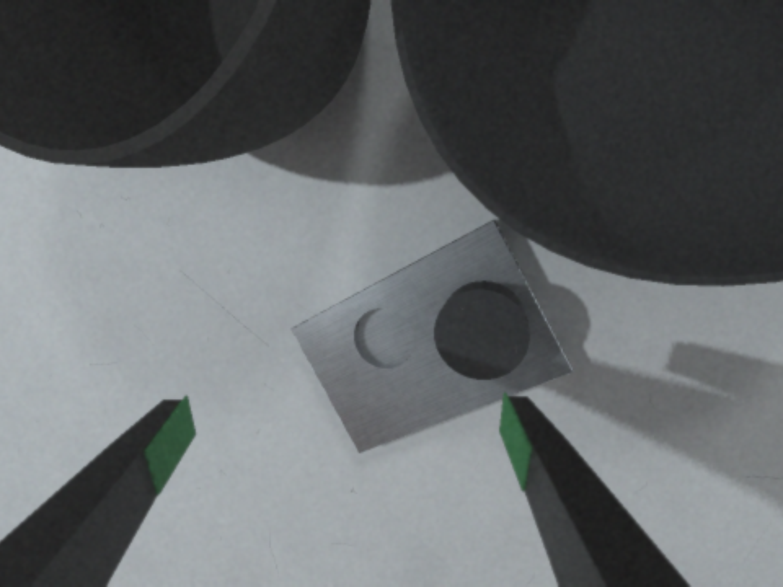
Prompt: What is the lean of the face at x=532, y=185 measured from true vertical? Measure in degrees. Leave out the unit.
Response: 41

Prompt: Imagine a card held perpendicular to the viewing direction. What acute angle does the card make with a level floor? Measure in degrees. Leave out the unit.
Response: 19

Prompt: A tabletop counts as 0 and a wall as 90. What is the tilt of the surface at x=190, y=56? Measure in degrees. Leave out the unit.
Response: 0

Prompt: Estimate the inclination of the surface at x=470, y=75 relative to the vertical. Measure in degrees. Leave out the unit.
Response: 44

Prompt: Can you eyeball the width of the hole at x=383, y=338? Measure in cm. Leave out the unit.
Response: 3

